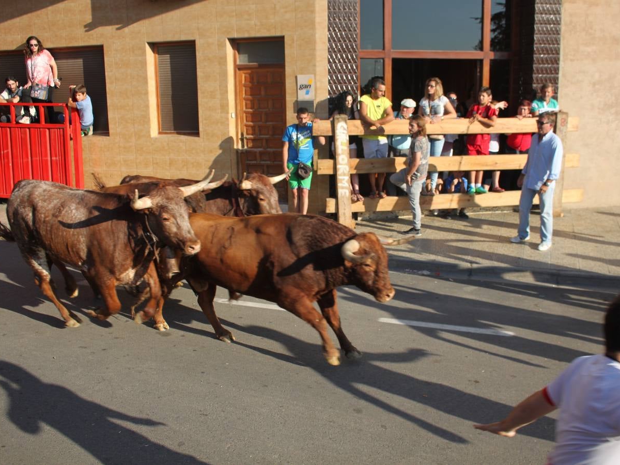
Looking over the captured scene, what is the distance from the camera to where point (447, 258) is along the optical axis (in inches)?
355

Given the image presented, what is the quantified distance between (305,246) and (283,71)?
7286mm

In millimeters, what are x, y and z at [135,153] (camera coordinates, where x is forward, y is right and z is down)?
(13328, -3502, -1589)

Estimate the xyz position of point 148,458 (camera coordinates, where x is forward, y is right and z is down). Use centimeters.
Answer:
(426, -104, 145)

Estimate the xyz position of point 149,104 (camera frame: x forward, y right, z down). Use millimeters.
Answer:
(12976, -3139, -2505)

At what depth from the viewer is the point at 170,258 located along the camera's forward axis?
6106mm

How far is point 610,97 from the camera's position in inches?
470

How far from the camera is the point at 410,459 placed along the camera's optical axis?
421 cm

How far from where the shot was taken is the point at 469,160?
430 inches

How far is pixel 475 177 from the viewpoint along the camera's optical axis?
11327 millimetres

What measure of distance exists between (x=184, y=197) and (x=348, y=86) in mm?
6040

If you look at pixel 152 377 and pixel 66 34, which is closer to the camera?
pixel 152 377

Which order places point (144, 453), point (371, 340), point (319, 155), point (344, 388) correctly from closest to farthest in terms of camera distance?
point (144, 453) < point (344, 388) < point (371, 340) < point (319, 155)

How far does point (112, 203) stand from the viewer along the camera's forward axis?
21.0 ft

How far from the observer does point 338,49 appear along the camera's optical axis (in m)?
11.5

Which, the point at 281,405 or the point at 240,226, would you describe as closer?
the point at 281,405

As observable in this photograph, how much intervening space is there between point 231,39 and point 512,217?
6.04m

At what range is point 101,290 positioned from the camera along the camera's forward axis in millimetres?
6302

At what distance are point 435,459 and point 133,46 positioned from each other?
1090 centimetres

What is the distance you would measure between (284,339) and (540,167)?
16.2 feet

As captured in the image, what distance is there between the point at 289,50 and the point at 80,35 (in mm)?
4563

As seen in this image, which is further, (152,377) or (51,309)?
(51,309)

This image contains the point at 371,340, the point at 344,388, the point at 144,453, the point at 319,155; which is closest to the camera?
the point at 144,453
